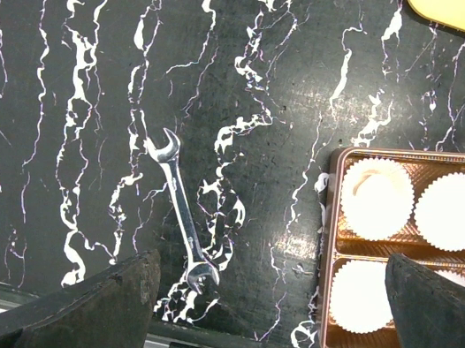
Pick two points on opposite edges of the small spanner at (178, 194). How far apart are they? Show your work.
Physical span ≈ 14.7 cm
Endpoints: (164, 147), (204, 282)
Apparent span = sqrt((204 - 164)^2 + (282 - 147)^2) = 141 px
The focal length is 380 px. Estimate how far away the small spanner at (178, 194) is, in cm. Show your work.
Distance from the camera = focal length * physical span / apparent span = 380 * 14.7 / 141 = 39.6 cm
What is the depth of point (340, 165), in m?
0.326
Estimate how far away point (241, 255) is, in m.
0.403
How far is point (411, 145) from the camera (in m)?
0.381
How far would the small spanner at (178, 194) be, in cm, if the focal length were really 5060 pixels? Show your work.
Distance from the camera = focal length * physical span / apparent span = 5060 * 14.7 / 141 = 527.5 cm
